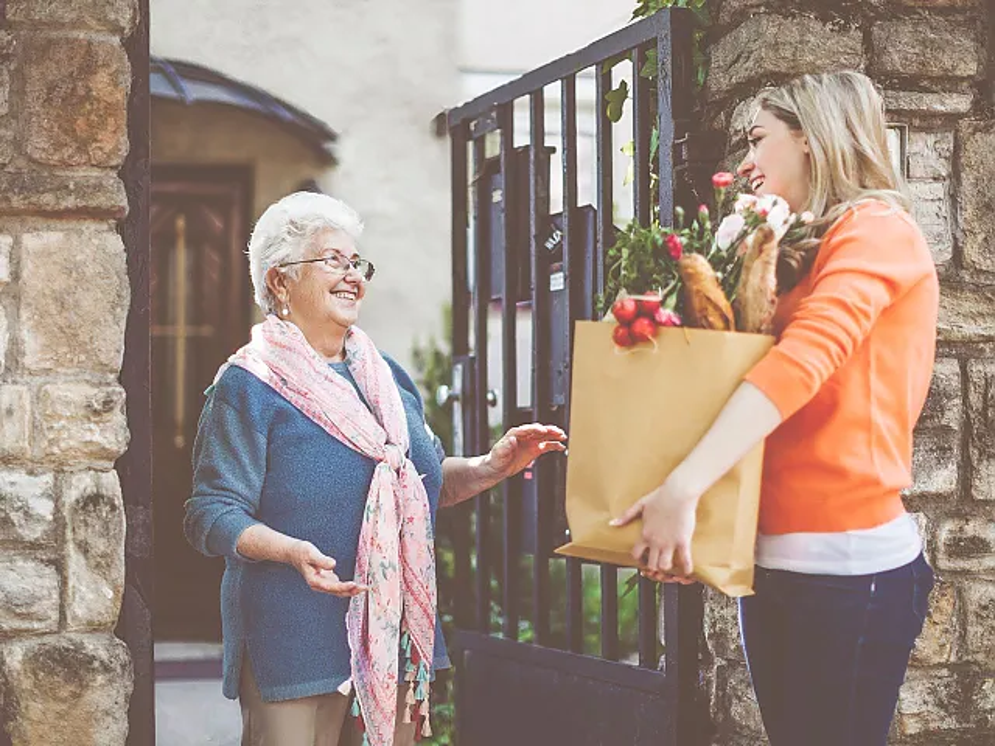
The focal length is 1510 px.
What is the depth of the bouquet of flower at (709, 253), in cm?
228.1
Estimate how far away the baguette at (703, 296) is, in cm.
225.8
